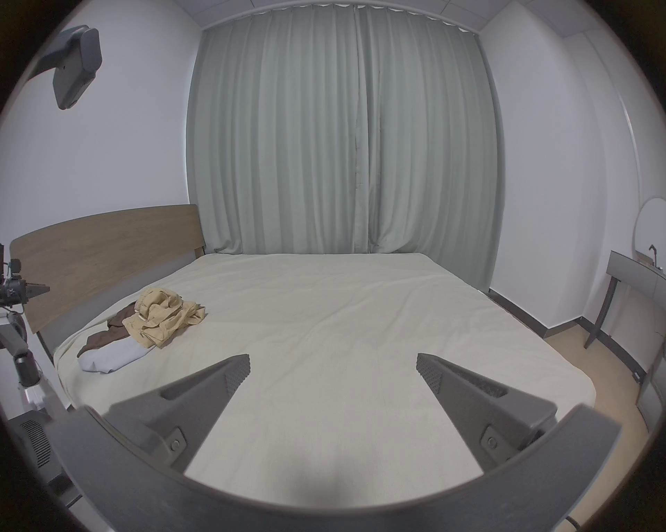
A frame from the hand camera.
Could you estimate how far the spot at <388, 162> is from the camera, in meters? 1.218 meters.
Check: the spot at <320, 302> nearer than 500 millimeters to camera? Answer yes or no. No.
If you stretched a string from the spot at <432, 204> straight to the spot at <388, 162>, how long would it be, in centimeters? 47.9 centimeters.
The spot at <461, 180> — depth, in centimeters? 119.4 centimeters.
